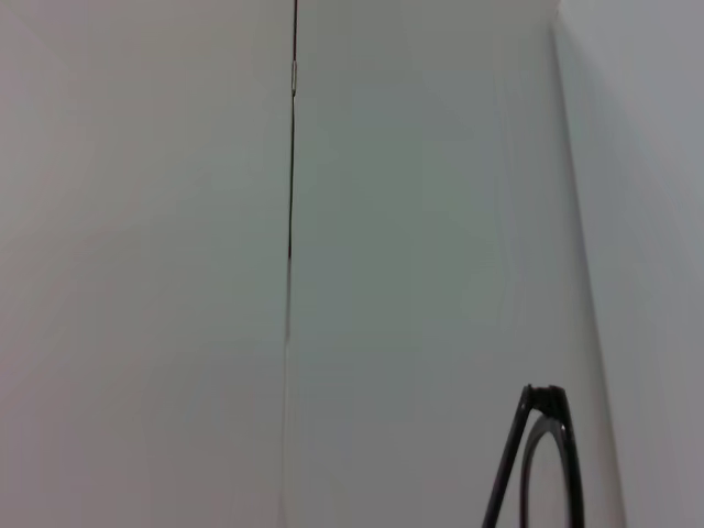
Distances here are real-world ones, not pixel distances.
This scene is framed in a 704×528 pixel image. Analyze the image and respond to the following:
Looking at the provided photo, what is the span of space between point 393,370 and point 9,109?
0.448m

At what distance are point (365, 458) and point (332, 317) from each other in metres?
0.129

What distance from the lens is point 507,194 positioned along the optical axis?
0.669 metres

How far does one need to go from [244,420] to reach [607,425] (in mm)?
328

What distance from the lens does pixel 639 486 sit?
0.559 m

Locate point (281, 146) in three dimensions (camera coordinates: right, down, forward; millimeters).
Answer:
(-78, -118, 663)

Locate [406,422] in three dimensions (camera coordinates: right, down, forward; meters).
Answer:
(0.042, 0.141, 0.599)

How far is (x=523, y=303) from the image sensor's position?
63.9 cm

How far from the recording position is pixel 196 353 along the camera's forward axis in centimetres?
59.9

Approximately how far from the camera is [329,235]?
63.9 centimetres

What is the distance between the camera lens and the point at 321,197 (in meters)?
0.650

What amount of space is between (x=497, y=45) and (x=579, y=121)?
0.129 metres

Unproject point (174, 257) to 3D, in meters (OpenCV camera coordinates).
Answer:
(-0.173, -0.007, 0.622)

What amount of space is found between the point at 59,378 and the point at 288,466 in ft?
0.703

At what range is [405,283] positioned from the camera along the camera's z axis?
63.4 cm

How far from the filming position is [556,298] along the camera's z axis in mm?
642

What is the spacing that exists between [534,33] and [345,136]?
24.1 cm

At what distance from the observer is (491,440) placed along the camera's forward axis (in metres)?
0.599
